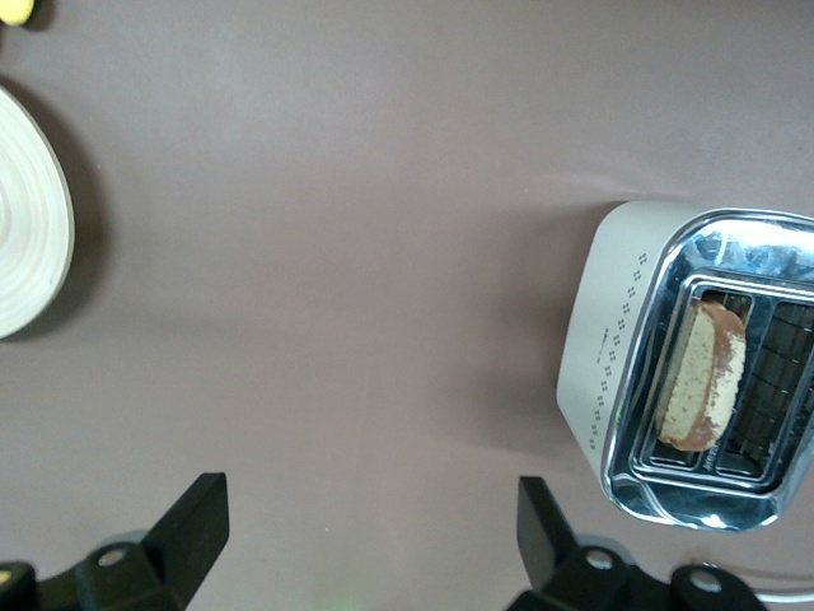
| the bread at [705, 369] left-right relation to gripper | right |
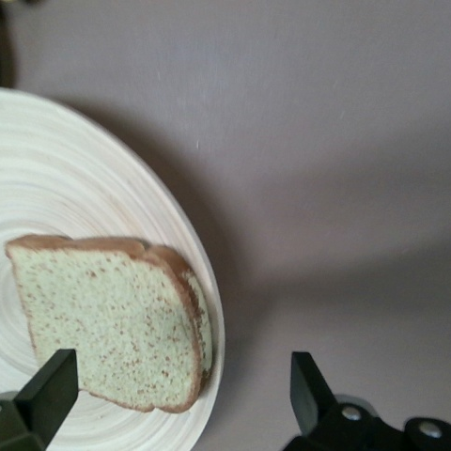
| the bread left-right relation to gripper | left |
